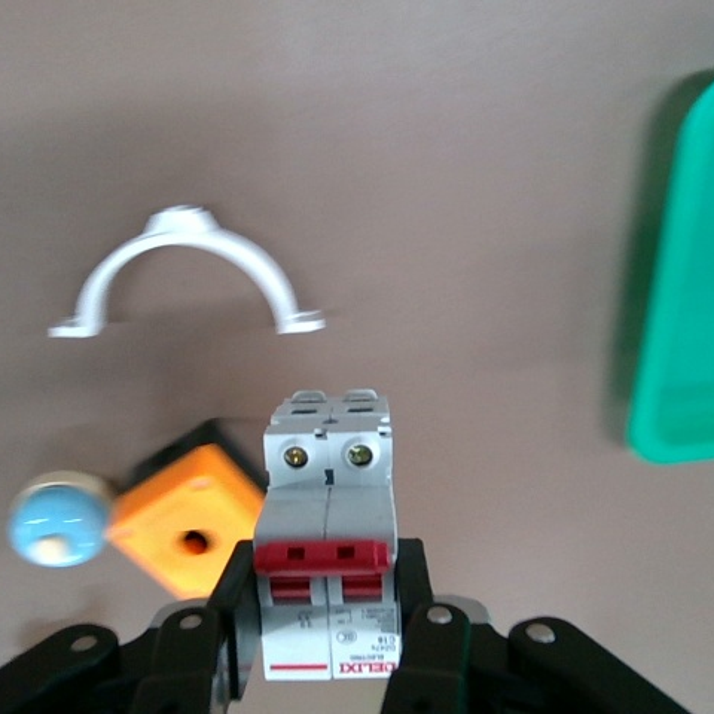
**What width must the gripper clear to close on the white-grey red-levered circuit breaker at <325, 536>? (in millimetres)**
35 millimetres

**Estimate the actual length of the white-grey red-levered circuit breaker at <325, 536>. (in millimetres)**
84 millimetres

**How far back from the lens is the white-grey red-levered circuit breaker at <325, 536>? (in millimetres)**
140 millimetres

